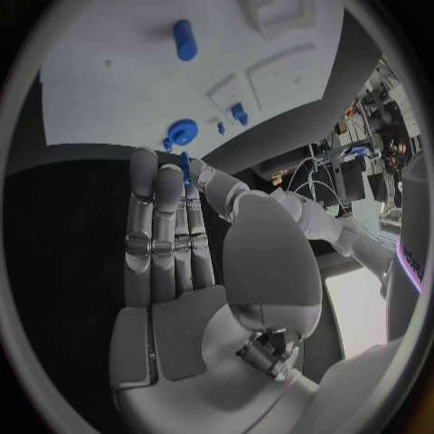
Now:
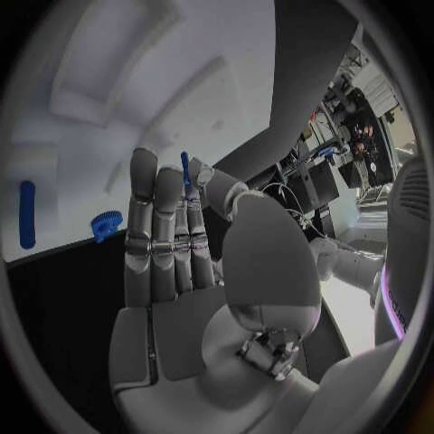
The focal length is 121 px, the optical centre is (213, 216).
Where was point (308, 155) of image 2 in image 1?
[342, 149]
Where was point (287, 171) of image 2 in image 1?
[317, 159]
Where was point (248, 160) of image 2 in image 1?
[295, 127]
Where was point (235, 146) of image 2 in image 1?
[295, 107]
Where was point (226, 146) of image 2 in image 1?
[290, 104]
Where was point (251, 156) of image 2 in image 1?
[299, 124]
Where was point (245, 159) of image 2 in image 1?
[294, 125]
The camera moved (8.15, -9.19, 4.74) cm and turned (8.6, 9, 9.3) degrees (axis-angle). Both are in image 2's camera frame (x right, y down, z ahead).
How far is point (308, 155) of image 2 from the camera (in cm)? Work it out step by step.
In image 1: (342, 149)
Lens distortion: too large to triangulate
Depth ~ 79.0 cm
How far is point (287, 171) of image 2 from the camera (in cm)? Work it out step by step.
In image 1: (317, 159)
Lens distortion: too large to triangulate
Depth ~ 98.0 cm
